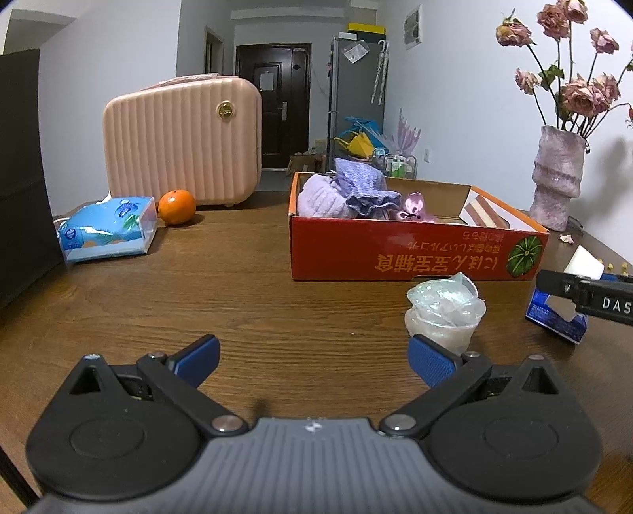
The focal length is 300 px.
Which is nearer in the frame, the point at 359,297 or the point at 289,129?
the point at 359,297

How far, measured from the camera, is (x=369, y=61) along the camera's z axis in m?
2.451

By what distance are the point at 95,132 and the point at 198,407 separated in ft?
10.858

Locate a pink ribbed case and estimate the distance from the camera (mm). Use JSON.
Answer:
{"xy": [182, 142], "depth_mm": 441}

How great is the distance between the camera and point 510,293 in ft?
0.967

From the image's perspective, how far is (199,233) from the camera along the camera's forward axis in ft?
1.350

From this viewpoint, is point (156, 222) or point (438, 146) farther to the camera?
point (438, 146)

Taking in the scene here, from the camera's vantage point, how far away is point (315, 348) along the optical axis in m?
0.223

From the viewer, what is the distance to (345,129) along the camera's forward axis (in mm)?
2773

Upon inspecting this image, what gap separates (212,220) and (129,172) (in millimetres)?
204

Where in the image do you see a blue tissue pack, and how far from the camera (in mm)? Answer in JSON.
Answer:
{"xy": [107, 229], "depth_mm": 315}

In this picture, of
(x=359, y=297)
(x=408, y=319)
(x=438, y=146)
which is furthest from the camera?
(x=438, y=146)

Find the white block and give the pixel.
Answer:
(586, 267)

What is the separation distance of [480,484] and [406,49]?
269.3 cm

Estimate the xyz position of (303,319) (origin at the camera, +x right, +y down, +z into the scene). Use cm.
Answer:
(-1.0, 4.8, 25.4)

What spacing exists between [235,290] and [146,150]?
35.1 centimetres

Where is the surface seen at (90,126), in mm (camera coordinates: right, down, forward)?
(-2273, -1403, 2104)

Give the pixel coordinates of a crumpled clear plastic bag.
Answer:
(445, 308)

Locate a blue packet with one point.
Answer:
[554,316]

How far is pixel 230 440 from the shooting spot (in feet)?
0.172

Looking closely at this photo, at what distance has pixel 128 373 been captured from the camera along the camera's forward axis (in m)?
0.080

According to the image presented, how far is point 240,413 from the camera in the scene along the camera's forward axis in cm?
16.7
